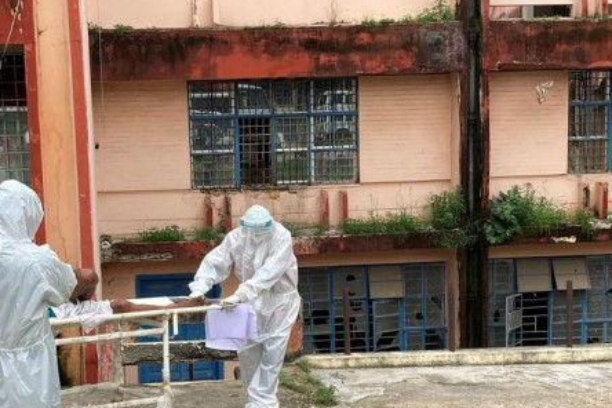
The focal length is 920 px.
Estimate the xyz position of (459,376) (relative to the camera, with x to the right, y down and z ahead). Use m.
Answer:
(1.36, 1.54, 8.19)

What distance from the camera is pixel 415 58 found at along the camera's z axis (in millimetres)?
12673

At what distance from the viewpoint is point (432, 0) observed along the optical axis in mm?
13092

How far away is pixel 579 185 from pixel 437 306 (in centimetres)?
273

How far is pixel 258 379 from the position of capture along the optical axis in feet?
21.2

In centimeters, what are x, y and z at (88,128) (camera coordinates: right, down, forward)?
(-186, -64, 785)

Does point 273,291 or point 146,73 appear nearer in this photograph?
point 273,291

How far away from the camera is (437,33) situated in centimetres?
1271

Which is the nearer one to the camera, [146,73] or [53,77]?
[53,77]

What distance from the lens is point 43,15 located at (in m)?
7.63

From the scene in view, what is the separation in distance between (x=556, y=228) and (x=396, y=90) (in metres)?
2.98

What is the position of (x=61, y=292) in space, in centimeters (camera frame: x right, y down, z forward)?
(-121, 44, 449)

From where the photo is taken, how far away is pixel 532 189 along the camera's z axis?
44.5 ft

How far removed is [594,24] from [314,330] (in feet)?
19.1

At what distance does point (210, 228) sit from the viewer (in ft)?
41.6

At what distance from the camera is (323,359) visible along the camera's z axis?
862cm

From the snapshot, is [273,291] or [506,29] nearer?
[273,291]

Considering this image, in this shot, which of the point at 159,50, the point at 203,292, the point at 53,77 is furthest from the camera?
the point at 159,50

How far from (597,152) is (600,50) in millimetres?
1566

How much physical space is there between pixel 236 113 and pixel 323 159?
139 centimetres

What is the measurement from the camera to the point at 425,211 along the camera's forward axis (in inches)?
525

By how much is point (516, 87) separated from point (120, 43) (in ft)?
18.5

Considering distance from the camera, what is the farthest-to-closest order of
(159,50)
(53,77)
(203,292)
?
(159,50) > (53,77) > (203,292)
